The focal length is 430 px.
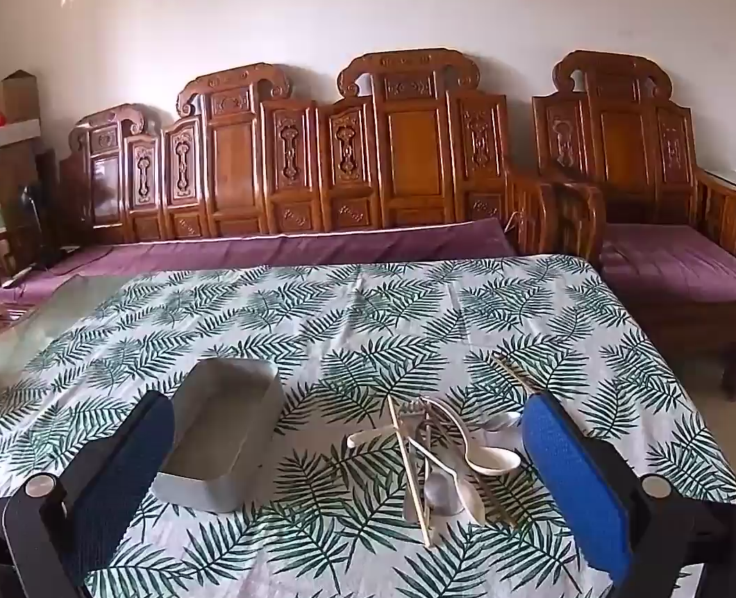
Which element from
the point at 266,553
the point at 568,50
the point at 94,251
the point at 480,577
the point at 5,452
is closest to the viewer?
the point at 480,577

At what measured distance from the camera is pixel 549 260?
0.880 meters

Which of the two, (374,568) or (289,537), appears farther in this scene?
(289,537)

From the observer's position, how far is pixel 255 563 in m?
0.331

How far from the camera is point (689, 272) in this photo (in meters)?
0.936

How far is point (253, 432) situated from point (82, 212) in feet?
6.356

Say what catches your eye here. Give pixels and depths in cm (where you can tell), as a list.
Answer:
- metal tin (223, 448)
- carved wooden bench (324, 170): 154.3 cm

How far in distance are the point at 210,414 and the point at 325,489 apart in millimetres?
201

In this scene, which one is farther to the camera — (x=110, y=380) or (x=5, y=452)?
(x=110, y=380)

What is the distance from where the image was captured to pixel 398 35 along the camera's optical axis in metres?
1.376

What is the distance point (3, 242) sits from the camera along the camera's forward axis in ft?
4.637

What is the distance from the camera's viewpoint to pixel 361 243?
139.5cm

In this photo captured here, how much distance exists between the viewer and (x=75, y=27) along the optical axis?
1.446 meters

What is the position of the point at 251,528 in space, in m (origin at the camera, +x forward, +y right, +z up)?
(0.368, -0.112, -0.228)

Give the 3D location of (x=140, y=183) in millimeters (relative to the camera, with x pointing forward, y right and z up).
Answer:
(1679, -1020, 514)

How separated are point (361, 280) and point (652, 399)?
23.30 inches

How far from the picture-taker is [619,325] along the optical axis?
628 millimetres

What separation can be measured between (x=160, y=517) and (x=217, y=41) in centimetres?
173.0
